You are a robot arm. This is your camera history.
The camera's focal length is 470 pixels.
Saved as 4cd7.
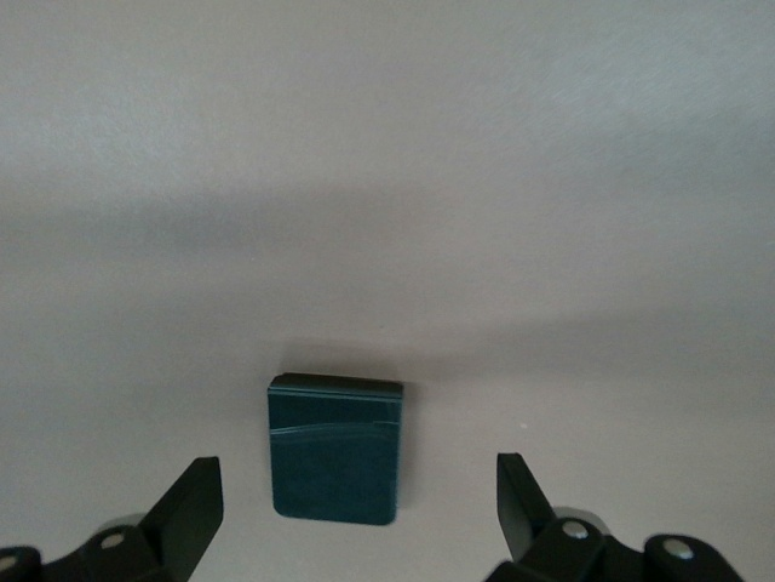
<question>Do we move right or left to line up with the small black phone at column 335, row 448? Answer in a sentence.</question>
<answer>For the small black phone at column 335, row 448, it's left.</answer>
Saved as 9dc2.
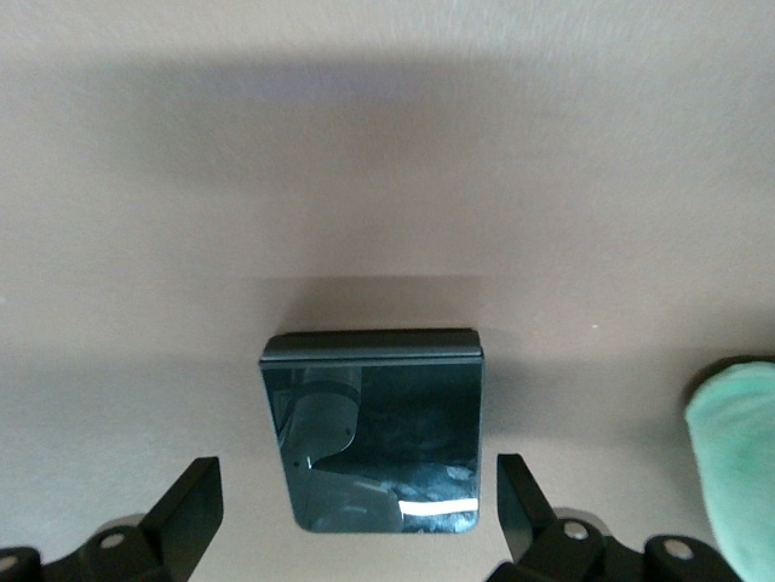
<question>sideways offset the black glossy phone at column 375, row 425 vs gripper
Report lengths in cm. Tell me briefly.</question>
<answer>Around 0.6 cm right.</answer>
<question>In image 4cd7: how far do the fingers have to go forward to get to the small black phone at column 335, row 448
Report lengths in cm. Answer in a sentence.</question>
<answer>That'd be 7.9 cm.</answer>
